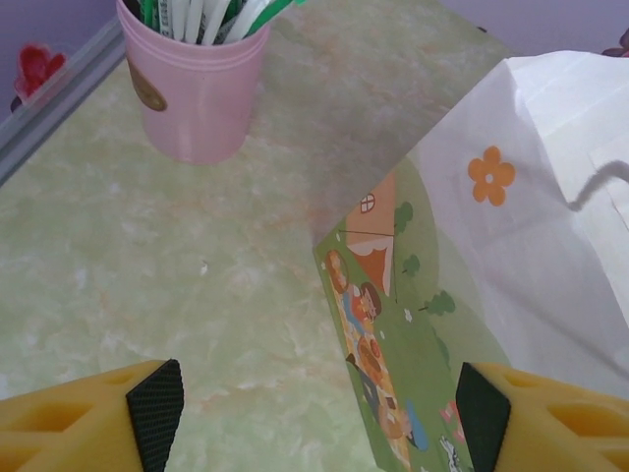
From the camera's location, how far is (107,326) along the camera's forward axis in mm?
322

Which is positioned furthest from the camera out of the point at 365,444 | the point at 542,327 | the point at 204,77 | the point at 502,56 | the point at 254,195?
the point at 502,56

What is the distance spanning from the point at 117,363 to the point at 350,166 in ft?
0.99

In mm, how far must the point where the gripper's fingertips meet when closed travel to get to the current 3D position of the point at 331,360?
285

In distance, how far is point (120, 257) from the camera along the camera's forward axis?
1.121ft

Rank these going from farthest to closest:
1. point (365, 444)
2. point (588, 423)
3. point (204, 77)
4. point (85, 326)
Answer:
point (365, 444), point (85, 326), point (204, 77), point (588, 423)

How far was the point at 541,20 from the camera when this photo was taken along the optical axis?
0.55m

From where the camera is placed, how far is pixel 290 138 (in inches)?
16.97

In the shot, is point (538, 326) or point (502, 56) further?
point (502, 56)

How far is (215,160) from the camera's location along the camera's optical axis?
15.39 inches

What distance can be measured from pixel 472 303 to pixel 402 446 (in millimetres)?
162

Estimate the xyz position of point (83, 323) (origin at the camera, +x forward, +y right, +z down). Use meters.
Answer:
(0.317, -0.192, 0.072)

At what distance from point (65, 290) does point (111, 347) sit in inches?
2.45

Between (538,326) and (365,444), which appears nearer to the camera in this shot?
(538,326)

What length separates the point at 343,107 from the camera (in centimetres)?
46.7

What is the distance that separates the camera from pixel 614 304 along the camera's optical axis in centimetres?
13.2

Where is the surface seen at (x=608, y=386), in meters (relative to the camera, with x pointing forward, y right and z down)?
(0.136, 0.104, 0.054)

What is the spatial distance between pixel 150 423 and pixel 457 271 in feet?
0.54

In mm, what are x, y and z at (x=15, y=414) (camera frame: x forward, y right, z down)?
(64, -50, 30)

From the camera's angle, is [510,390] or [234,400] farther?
[234,400]

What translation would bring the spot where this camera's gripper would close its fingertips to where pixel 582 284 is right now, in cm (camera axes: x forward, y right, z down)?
(4.6, 9.7, -1.2)

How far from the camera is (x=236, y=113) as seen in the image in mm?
340

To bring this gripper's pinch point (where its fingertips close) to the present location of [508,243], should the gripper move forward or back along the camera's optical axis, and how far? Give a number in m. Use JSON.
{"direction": "forward", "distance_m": 0.073}

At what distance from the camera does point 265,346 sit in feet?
1.16

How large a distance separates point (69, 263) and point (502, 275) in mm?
334

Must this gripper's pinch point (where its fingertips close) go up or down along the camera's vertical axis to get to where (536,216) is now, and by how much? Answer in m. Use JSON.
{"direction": "up", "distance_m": 0.037}
